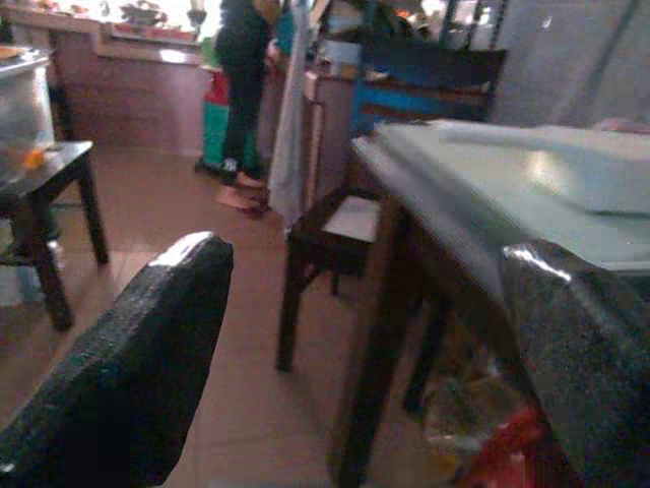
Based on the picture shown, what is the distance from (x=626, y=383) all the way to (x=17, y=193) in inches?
44.83

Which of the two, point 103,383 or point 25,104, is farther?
point 25,104

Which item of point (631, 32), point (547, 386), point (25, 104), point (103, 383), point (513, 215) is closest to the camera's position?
point (103, 383)

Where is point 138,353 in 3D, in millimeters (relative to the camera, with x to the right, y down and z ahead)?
(-28, 17, 60)

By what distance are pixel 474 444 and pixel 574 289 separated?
0.899 metres

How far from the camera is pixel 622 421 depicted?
0.062 metres

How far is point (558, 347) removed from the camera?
0.077 meters

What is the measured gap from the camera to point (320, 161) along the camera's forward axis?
1279 mm

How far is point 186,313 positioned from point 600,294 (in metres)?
0.073

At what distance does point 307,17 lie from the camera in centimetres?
118.6

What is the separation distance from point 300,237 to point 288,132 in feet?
2.076

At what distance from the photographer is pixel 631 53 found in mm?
840

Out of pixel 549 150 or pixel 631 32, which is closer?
pixel 549 150

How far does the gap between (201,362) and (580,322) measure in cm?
7.1

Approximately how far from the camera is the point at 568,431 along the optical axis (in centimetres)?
7.4

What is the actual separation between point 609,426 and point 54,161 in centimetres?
129.5

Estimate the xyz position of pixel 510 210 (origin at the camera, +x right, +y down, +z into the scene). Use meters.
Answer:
(0.132, -0.021, 0.295)

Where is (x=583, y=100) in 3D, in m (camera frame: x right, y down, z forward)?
(0.590, -0.323, 0.942)

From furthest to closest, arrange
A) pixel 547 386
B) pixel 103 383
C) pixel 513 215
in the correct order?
pixel 513 215
pixel 547 386
pixel 103 383

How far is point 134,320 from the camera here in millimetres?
65

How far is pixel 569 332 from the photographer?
0.242 ft

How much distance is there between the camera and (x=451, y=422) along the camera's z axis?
0.901 meters

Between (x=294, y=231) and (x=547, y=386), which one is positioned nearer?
(x=547, y=386)
